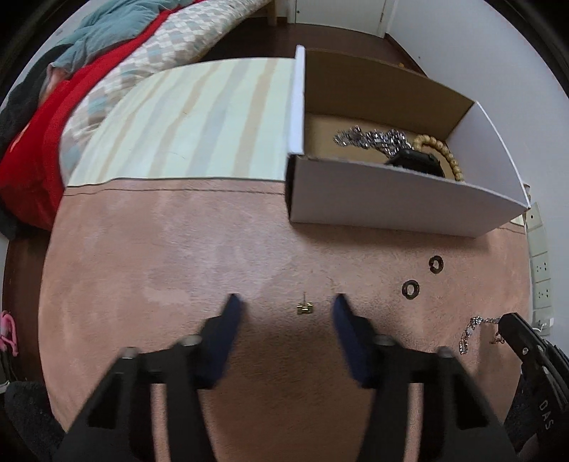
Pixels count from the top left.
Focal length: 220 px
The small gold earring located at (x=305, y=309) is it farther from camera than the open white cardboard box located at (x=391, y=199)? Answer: Yes
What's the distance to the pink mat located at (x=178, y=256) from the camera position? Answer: 5.5 in
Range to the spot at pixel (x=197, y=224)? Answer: 5.7 in
